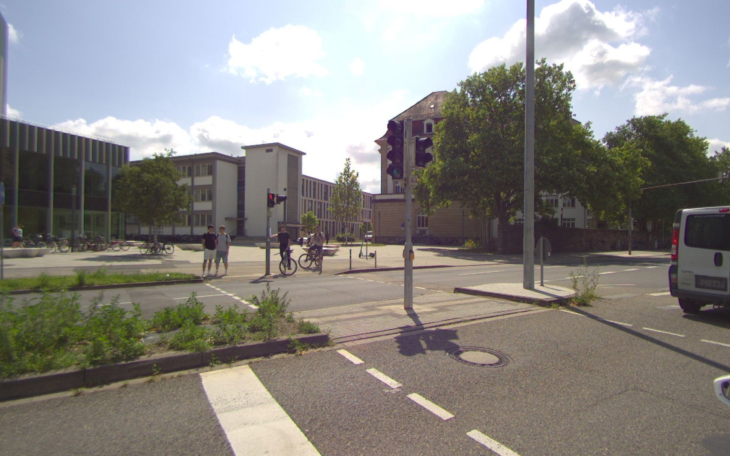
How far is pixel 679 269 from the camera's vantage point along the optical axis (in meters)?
6.56

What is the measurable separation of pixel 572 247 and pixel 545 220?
602 cm

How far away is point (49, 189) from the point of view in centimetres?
3385

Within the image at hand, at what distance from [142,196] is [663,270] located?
21801mm

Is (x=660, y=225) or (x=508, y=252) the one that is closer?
(x=660, y=225)

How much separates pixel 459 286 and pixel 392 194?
143 feet

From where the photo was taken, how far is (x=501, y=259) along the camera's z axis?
23007 mm

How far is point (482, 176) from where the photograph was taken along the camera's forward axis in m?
29.9

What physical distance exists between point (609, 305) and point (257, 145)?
162ft

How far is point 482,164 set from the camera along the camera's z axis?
3189 cm

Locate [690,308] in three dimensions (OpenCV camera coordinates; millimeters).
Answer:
(6218, 1484, 7127)

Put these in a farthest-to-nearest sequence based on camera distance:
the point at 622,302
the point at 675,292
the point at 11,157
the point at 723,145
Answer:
the point at 723,145 → the point at 11,157 → the point at 622,302 → the point at 675,292

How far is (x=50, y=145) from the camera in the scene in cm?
3383

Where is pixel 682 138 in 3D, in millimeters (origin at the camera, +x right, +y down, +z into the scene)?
(43188, -11736, 50886)

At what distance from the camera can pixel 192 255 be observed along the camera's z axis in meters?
19.9

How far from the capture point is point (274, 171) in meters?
50.0

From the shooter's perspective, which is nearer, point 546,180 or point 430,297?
point 430,297

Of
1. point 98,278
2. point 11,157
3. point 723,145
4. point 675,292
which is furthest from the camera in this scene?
point 723,145

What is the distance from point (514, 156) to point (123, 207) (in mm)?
26211

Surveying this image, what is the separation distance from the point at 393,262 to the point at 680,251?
42.1 feet

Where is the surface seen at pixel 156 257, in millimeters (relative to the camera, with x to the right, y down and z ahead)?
(-10354, 1406, 18783)

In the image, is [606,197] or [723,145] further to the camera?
[723,145]

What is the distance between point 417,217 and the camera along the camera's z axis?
54978mm
